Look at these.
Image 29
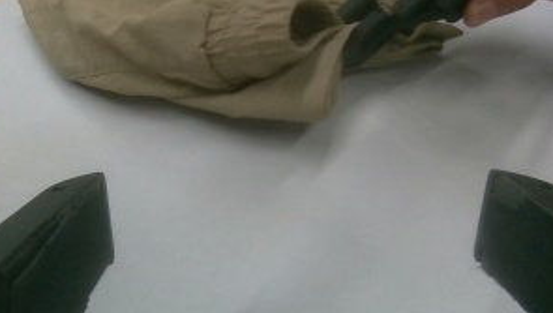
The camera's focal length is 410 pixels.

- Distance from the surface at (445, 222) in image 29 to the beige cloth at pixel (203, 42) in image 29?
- approx. 0.147 meters
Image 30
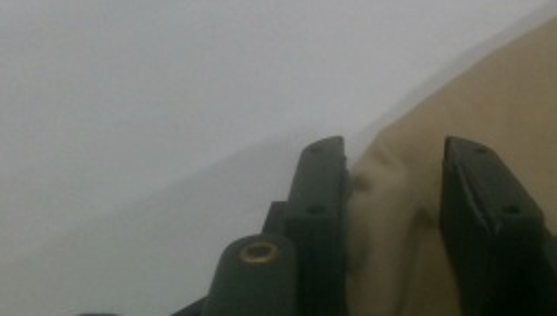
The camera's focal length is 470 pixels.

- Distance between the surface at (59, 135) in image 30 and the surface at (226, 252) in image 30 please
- approx. 0.078 meters
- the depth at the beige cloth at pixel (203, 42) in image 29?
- approx. 0.212 meters
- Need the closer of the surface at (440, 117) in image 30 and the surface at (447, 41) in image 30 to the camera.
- the surface at (440, 117) in image 30
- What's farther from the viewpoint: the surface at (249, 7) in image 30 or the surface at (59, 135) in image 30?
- the surface at (249, 7) in image 30
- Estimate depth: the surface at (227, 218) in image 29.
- approx. 0.178 meters
